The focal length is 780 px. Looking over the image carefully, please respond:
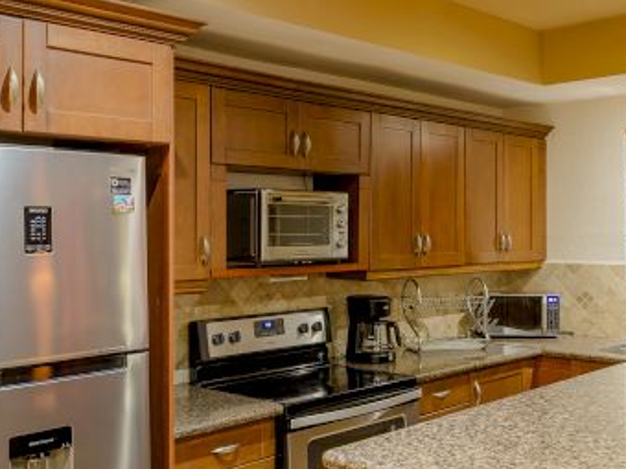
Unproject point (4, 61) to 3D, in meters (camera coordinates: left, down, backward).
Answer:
(0.81, -0.46, -2.17)

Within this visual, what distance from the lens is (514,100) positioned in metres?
4.56

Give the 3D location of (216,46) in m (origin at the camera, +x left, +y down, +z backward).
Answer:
(0.39, -0.77, -3.26)

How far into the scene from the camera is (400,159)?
376cm

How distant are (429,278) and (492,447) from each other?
8.95 ft

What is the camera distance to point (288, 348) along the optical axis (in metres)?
3.58

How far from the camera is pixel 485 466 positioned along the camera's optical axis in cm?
151

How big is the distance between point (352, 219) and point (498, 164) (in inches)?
46.7

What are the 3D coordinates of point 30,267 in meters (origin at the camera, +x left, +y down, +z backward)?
(0.75, 0.09, -2.19)

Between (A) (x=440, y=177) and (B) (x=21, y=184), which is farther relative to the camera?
(A) (x=440, y=177)

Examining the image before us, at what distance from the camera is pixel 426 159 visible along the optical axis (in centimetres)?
389

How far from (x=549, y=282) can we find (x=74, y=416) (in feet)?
10.6

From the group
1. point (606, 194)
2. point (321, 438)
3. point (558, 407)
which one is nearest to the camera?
point (558, 407)

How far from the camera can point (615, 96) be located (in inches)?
171

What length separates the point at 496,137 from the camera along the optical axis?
4.33 metres

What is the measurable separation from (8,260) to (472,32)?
2414mm

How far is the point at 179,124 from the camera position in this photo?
9.55ft

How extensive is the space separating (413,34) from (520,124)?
1.32 m

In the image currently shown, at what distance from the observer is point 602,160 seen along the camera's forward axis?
4.43 meters

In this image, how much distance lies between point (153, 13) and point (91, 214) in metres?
0.63

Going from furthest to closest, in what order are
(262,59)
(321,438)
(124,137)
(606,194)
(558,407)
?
1. (606,194)
2. (262,59)
3. (321,438)
4. (124,137)
5. (558,407)

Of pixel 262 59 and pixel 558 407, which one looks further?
pixel 262 59
